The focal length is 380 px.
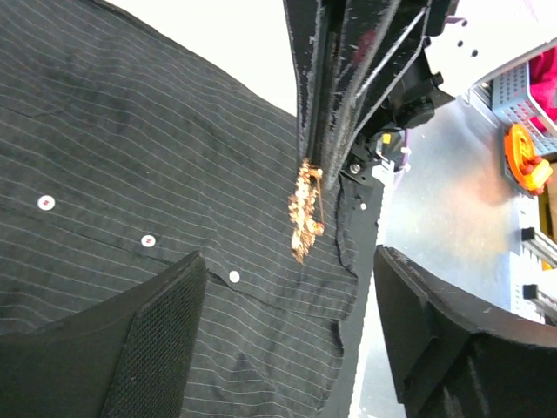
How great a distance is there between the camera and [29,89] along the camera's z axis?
0.30 m

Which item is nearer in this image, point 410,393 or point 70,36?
point 410,393

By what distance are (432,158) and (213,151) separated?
42.1cm

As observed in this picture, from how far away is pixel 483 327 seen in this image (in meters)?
0.07

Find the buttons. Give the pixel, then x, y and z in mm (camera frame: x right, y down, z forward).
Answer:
(149, 239), at (-116, 28, 343)

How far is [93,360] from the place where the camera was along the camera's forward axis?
70 millimetres

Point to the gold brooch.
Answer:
[304, 209]

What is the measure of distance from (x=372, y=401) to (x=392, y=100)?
360 mm

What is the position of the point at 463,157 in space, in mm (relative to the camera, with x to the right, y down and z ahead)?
(354, -99, 702)

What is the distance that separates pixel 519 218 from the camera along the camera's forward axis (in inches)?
30.43

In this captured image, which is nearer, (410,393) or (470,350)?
(470,350)

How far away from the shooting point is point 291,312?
406mm

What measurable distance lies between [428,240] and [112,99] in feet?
1.56

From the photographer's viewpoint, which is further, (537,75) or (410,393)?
(537,75)

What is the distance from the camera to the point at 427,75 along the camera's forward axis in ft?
1.37

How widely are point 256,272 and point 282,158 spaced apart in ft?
0.43

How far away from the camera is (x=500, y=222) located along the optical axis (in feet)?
2.37

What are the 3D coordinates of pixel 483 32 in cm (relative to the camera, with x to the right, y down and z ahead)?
(21.1, -18.2, 37.5)

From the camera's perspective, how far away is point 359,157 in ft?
1.70
